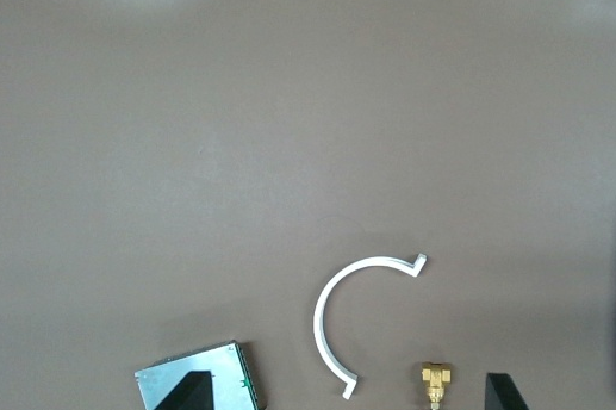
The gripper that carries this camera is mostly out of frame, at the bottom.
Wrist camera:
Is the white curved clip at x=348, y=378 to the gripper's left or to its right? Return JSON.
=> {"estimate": "left"}
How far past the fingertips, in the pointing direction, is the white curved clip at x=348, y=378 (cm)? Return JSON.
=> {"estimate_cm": 38.5}
